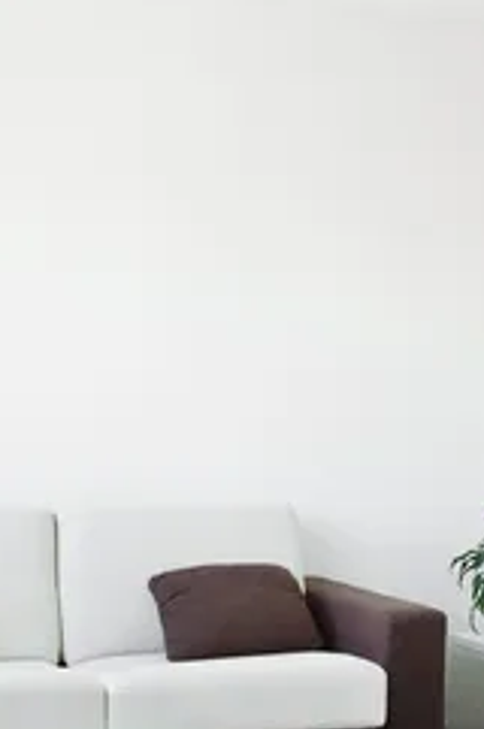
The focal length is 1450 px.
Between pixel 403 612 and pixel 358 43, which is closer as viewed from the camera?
pixel 403 612

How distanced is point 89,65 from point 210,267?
814 mm

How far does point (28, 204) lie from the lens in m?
4.97

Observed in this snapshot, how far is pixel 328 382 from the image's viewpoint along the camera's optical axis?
17.3 ft

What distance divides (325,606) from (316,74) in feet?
6.45

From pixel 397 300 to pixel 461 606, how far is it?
3.81 ft

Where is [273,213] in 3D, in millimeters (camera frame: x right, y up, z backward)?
(115, 544, -5251)

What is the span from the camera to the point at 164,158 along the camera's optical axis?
5.14m

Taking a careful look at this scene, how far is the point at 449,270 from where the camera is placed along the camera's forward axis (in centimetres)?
545

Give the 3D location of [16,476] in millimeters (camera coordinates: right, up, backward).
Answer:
(-757, -377, -4894)

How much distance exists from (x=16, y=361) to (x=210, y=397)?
0.69m

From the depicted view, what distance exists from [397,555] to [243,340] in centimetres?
98

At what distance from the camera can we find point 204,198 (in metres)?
5.17

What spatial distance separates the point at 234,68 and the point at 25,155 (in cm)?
83

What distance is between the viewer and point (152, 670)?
410 cm

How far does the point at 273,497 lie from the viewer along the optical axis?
518cm

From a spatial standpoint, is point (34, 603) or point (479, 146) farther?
point (479, 146)

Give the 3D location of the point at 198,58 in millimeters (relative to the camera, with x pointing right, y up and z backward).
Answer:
(-155, 1085, -5203)

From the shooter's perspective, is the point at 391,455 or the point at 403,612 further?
the point at 391,455

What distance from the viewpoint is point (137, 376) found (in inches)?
199

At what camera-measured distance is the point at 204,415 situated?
16.8 feet
